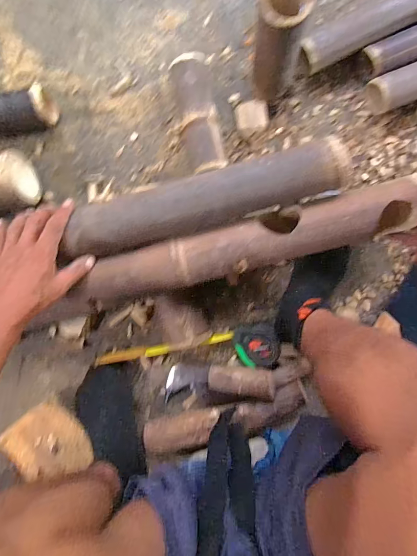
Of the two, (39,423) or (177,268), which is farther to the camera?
(39,423)

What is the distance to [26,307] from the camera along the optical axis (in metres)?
0.410

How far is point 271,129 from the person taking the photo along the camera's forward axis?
0.558m

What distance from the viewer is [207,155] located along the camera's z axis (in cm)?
51.7

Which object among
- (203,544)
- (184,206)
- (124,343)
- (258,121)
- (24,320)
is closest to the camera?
(203,544)

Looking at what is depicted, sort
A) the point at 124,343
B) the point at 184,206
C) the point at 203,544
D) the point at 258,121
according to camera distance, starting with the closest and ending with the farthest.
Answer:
the point at 203,544 → the point at 184,206 → the point at 258,121 → the point at 124,343

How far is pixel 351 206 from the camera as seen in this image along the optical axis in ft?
1.501

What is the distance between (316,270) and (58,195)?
48.9 centimetres

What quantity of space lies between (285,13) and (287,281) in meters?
0.408

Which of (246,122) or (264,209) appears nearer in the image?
(264,209)

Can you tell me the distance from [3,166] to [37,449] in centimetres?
46.0

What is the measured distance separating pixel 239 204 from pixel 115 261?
0.201 metres

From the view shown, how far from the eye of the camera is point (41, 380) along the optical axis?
0.624 meters

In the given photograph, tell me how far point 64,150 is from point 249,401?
55.6 cm

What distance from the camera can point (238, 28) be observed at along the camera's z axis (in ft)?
1.794

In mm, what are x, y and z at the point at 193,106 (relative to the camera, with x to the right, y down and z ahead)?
(-25, -291, 514)

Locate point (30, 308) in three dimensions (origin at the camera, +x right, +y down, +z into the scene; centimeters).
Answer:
(-21.5, 3.4, 41.5)

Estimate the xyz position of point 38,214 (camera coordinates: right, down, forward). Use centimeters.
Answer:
(-23.9, -9.2, 46.5)

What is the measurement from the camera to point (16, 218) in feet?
1.523

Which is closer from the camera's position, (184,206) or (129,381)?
(184,206)

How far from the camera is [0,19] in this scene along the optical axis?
0.561 m

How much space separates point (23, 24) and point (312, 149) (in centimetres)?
57.7

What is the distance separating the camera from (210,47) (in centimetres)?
55.2
